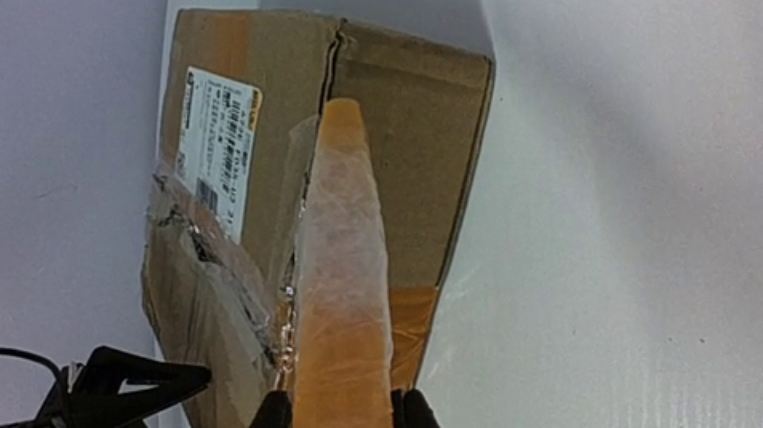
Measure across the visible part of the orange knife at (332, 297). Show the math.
Physical size ≈ 1.6 cm
Edges: (296, 297), (387, 297)
Size in the image = 387 - 296 = 91 px
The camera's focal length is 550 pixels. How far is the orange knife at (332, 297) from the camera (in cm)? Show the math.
Distance = focal length · physical size / size in the image = 550 · 1.6 / 91 = 9.7 cm
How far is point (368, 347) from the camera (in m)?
0.084
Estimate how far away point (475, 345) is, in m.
0.212
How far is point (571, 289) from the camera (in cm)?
17.6
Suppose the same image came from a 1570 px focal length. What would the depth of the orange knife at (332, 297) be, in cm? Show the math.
Distance = focal length · physical size / size in the image = 1570 · 1.6 / 91 = 27.6 cm
